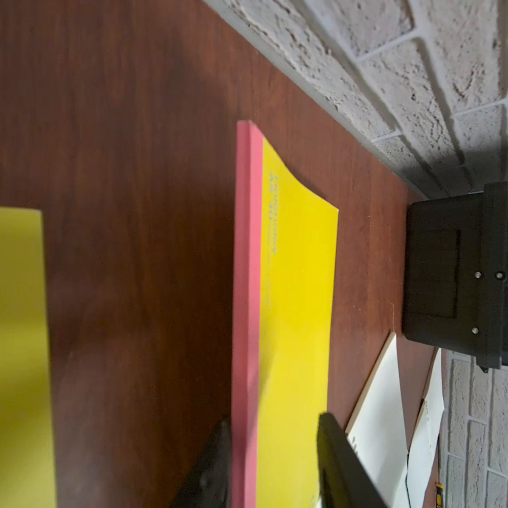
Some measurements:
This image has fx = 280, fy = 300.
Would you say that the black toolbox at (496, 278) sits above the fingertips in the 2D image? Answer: Yes.
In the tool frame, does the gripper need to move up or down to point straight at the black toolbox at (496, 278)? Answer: To aim directly at the black toolbox at (496, 278), the end effector must shift, in its own frame, down.
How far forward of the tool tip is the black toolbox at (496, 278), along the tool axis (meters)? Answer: 0.22m in the pointing direction.
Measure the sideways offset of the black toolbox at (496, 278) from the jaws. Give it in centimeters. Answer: Roughly 25cm to the right for the black toolbox at (496, 278).
